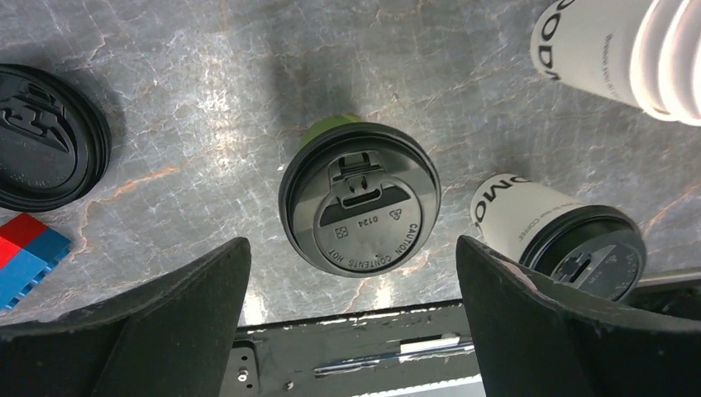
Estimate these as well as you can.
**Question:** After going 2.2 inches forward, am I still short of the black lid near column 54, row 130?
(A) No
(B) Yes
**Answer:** B

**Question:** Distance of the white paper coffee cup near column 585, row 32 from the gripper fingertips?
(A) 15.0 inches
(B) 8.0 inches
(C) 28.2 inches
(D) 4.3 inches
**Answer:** B

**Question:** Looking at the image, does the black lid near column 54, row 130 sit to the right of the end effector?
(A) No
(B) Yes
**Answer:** A

